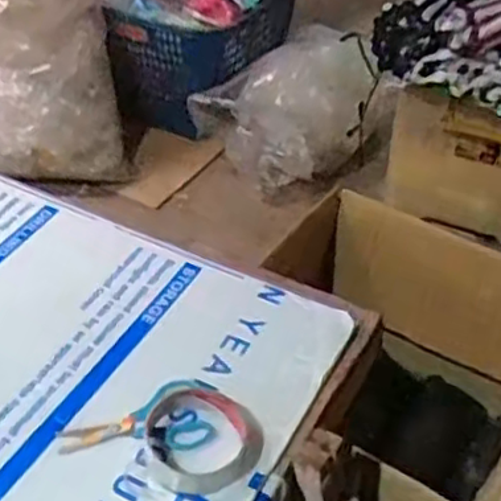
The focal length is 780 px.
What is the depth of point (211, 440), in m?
0.619
